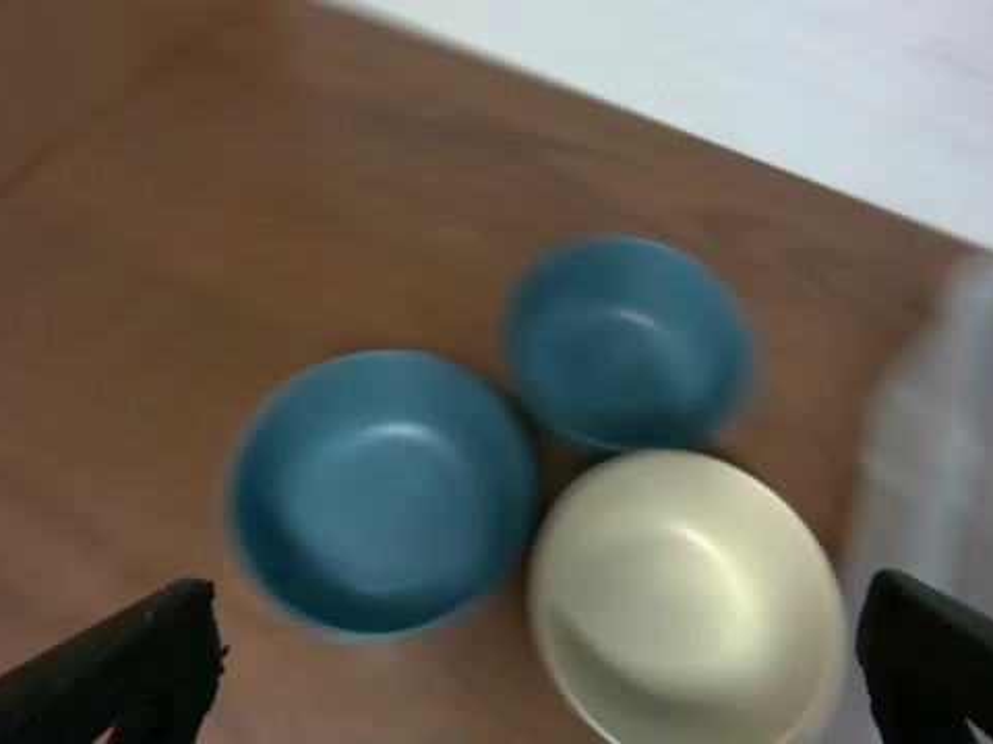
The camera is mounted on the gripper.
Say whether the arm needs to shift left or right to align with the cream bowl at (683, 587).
Right
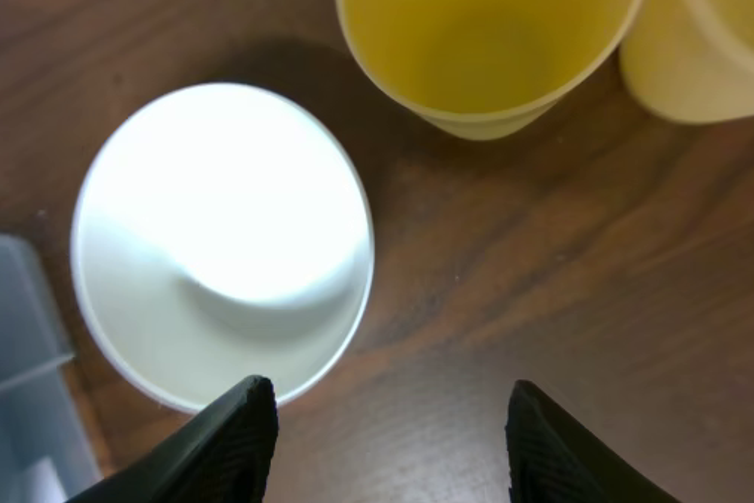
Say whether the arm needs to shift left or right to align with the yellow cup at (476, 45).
Right
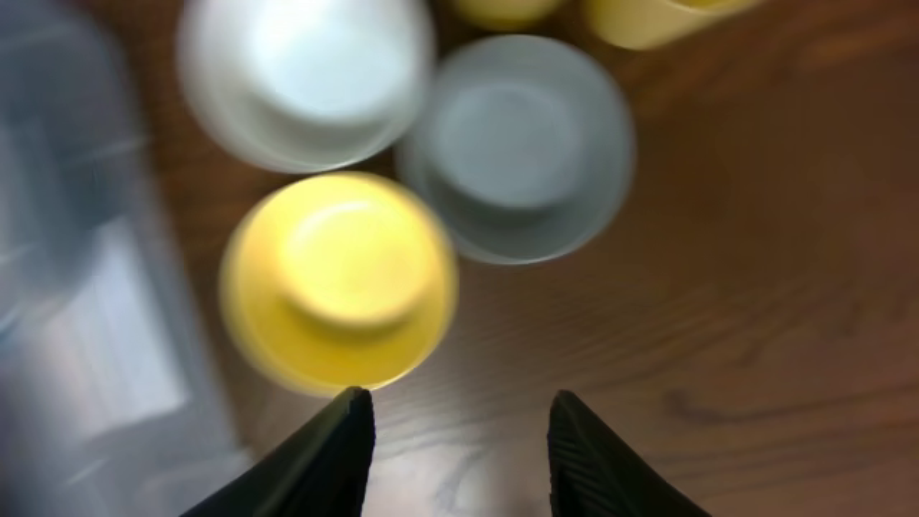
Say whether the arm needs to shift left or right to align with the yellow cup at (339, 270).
Left
